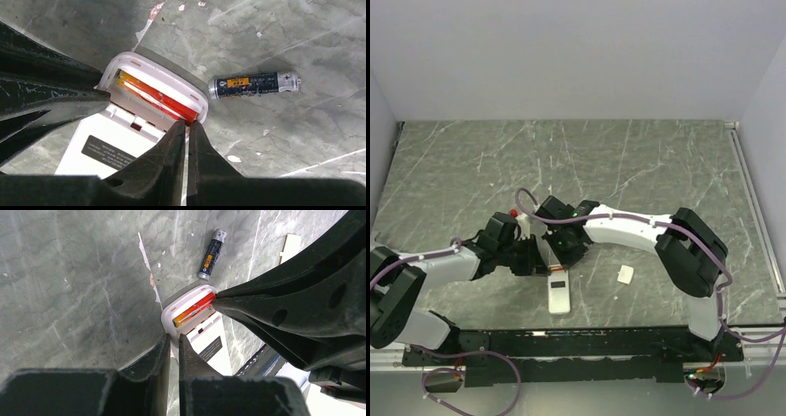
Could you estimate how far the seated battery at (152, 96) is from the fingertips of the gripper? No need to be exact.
2 cm.
